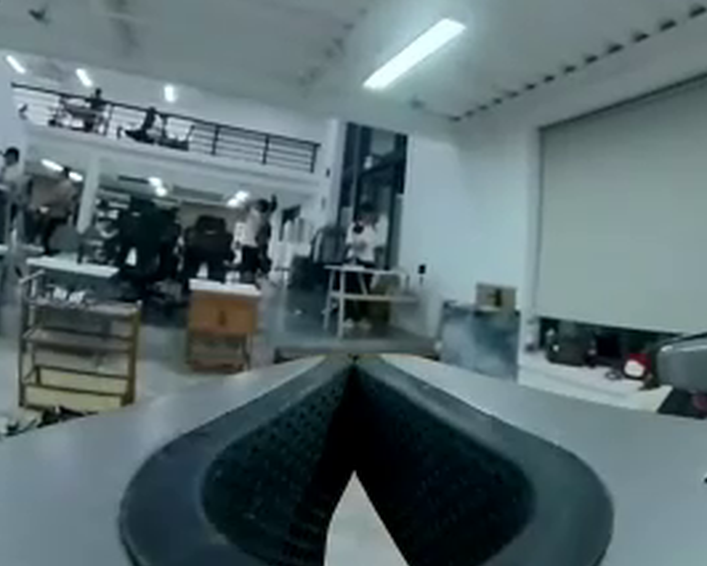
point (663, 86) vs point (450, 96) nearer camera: Point (663, 86)
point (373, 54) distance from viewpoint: 9.6ft
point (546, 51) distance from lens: 8.7ft
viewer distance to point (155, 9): 8.0ft
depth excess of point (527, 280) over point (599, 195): 2.0ft
